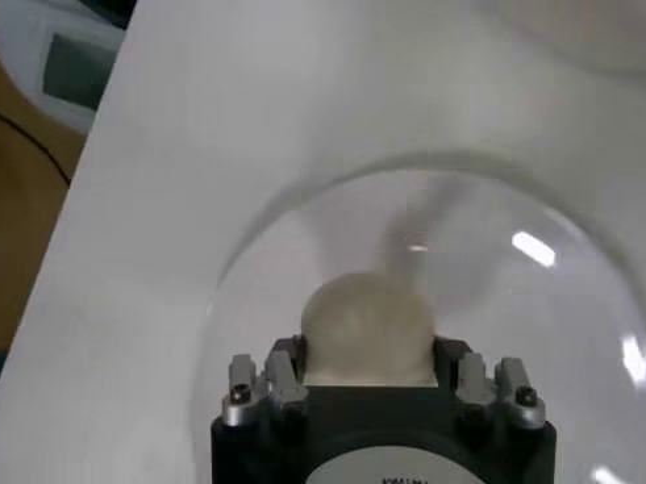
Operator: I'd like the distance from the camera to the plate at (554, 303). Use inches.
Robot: Somewhere near 11.6 inches.
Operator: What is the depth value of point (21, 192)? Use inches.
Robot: Close to 46.9 inches.
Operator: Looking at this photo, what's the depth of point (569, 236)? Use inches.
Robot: Roughly 11.1 inches.
